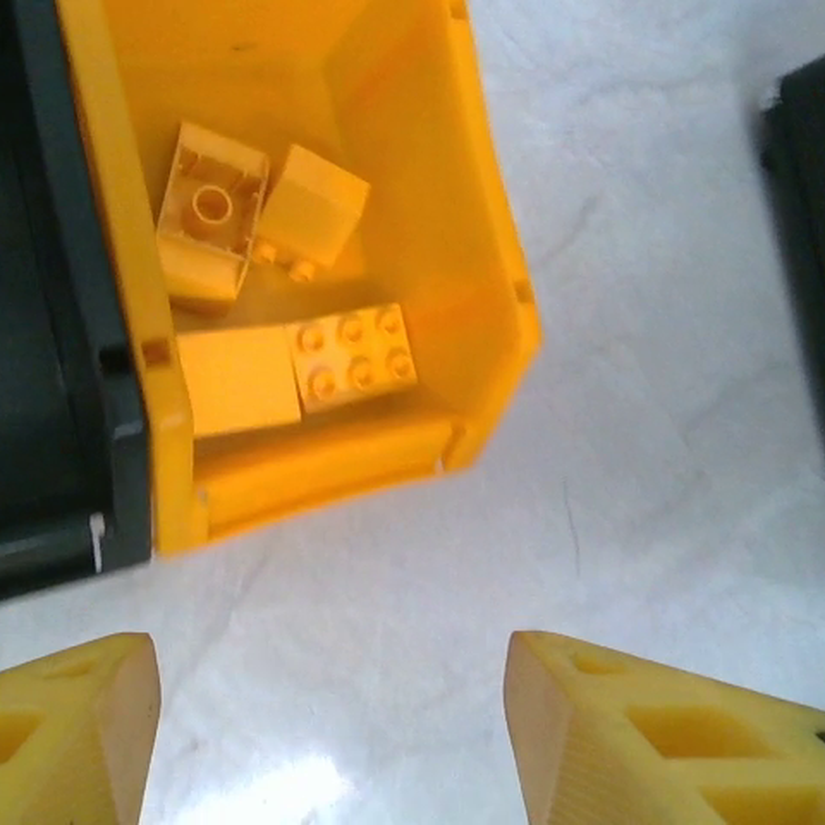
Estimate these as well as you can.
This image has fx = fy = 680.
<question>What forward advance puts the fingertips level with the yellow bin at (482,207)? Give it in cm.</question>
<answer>14.7 cm.</answer>
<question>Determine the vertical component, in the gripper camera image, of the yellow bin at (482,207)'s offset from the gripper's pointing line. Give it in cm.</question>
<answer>Up: 3.9 cm.</answer>
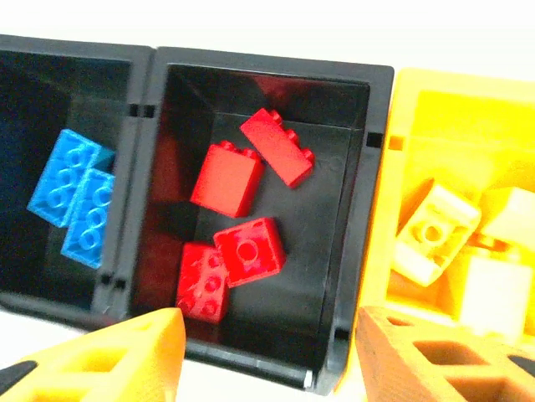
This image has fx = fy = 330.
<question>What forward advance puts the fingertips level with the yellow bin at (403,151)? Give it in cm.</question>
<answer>7.4 cm.</answer>
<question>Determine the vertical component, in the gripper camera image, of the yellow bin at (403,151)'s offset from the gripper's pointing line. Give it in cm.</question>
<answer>Up: 2.8 cm.</answer>
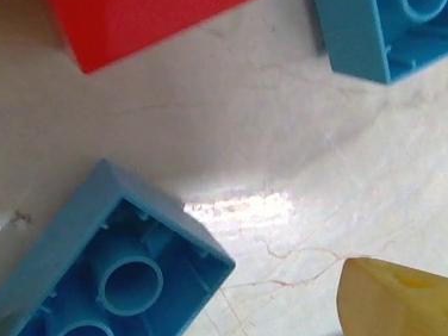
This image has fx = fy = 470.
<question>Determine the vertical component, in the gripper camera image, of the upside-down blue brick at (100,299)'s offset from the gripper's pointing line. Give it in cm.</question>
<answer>Down: 0.2 cm.</answer>
